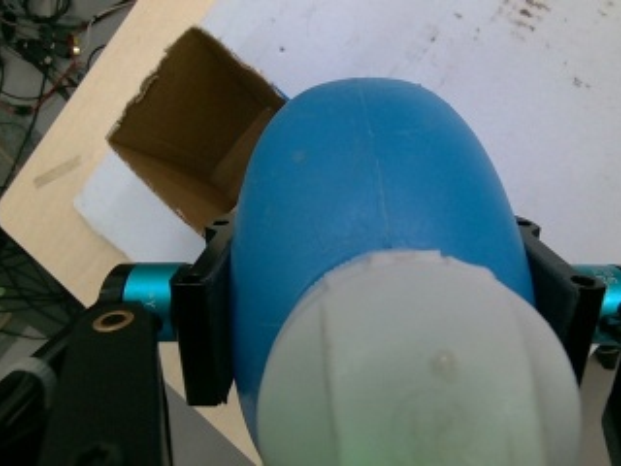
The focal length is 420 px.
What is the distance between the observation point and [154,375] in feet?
0.202

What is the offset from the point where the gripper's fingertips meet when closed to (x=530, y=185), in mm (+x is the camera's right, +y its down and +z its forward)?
(188, -51, 265)

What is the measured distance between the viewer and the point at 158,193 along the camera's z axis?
0.282 m

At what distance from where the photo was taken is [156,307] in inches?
3.32

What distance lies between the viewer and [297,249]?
8.0cm

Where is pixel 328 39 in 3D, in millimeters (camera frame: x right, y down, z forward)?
(19, -193, 419)

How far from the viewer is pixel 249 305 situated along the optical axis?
0.084m

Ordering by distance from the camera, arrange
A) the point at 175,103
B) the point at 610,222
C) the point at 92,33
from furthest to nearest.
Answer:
the point at 92,33 → the point at 610,222 → the point at 175,103

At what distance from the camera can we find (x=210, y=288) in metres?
0.081

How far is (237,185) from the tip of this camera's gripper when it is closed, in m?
0.329

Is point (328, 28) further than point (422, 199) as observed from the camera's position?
Yes

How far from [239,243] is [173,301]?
0.018m

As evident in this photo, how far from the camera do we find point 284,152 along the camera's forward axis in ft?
0.304

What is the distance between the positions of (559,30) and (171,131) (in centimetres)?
36.0

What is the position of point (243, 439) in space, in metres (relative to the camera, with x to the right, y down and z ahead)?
(-0.065, 0.201, 0.411)

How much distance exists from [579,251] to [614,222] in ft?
0.131

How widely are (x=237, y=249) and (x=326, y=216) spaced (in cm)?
2.2

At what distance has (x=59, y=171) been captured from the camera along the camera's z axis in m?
0.474

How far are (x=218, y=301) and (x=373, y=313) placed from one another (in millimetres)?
39

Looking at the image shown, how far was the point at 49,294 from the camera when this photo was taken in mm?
1200

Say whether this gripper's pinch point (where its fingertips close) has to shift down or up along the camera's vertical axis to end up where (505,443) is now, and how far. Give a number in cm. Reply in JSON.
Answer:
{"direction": "down", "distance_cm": 1.8}

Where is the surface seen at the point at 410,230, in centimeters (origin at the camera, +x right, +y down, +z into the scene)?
(1.9, -0.1, 7.7)

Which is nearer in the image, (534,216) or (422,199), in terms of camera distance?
(422,199)

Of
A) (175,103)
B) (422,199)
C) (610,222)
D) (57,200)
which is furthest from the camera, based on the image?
(57,200)

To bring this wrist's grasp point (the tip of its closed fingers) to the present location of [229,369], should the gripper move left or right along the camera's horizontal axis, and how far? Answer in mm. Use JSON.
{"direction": "left", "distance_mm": 32}

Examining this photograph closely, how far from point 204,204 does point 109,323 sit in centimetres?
28.2

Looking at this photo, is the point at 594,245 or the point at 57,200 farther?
the point at 57,200
